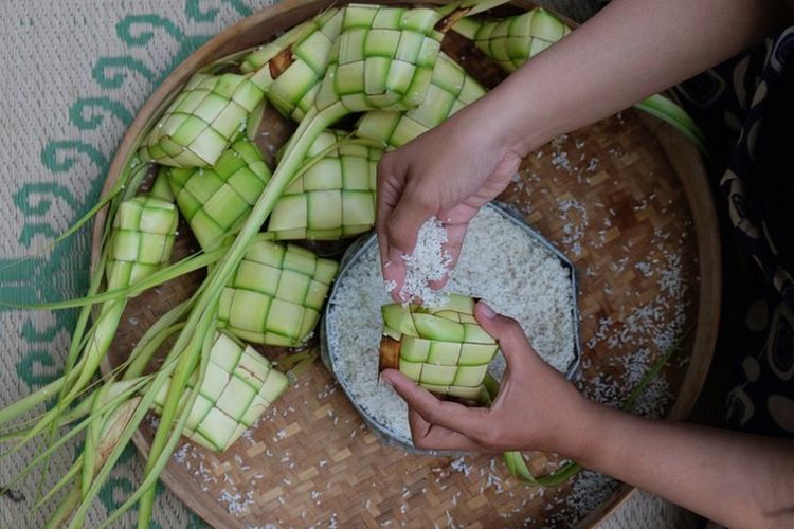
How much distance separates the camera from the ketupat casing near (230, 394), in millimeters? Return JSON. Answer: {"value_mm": 1212}
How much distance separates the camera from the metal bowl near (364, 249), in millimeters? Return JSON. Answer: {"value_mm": 1222}
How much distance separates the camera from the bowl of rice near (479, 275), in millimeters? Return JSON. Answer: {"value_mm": 1236}
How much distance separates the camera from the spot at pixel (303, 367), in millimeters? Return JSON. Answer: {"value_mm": 1260}
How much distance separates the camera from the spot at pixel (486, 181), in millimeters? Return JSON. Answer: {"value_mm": 1135}
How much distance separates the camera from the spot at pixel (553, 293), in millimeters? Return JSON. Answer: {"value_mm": 1234}
